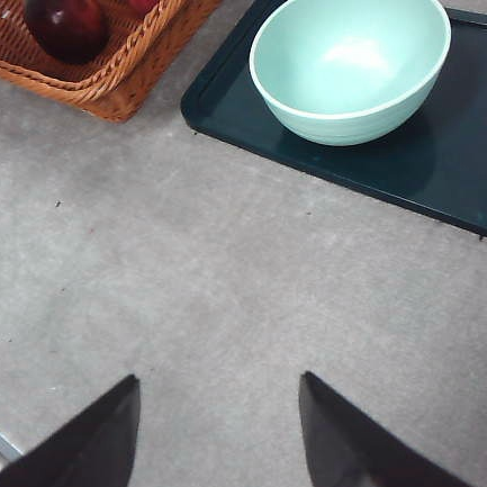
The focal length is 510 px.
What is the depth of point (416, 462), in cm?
8.1
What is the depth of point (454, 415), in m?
0.263
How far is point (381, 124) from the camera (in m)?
0.304
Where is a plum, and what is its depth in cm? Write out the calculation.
Position in the image: (66, 24)
Edges: (30, 32), (108, 32)
Size in pixels = 108 - 30 = 78 px
Physical size ≈ 6.4 cm
Depth = focal length · physical size / size in pixels = 510 · 6.4 / 78 = 41.8 cm
